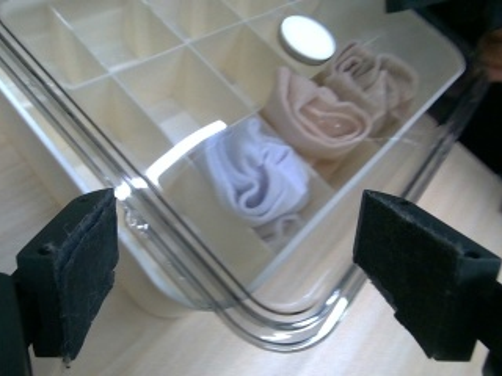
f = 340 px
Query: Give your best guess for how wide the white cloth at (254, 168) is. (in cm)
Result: About 5.4 cm
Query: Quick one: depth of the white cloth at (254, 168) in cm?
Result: About 15.6 cm
